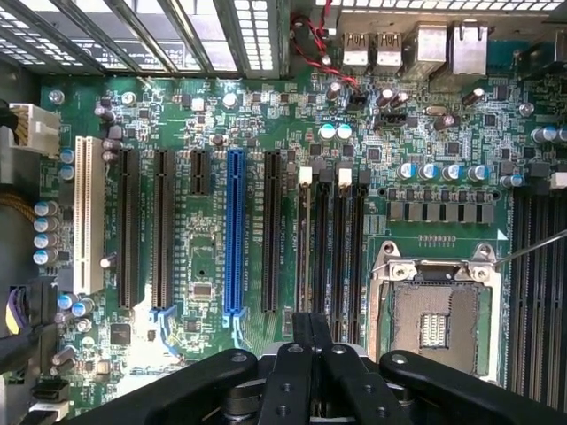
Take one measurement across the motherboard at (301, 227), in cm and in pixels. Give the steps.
Physical size ≈ 27.1 cm
Edge pixels: (38, 246), (512, 212)
Size in the image = sqrt((512 - 38)^2 + (246 - 212)^2) = 475 px
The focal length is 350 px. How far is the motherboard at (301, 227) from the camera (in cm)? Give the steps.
Distance from the camera = focal length * physical size / size in the image = 350 * 27.1 / 475 = 20.0 cm
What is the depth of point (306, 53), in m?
0.19
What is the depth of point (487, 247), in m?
0.20
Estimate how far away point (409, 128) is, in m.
0.20
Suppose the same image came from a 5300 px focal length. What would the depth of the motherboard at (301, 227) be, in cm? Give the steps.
Distance from the camera = focal length * physical size / size in the image = 5300 * 27.1 / 475 = 302.4 cm
